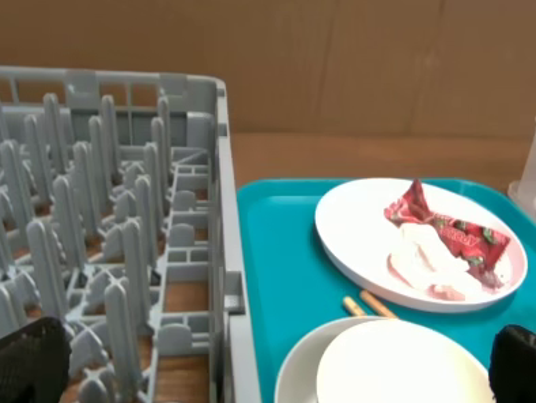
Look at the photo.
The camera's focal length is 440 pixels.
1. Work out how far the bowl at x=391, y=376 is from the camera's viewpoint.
18.5 cm.
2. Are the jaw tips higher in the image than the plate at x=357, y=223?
No.
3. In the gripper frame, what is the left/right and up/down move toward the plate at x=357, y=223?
7.1 cm to the right and 14.4 cm down.
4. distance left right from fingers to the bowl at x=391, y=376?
4.7 cm to the right.
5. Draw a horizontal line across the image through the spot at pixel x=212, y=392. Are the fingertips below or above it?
Above.
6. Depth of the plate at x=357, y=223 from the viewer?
41.8 cm.
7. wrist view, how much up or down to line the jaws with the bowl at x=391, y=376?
8.1 cm down.
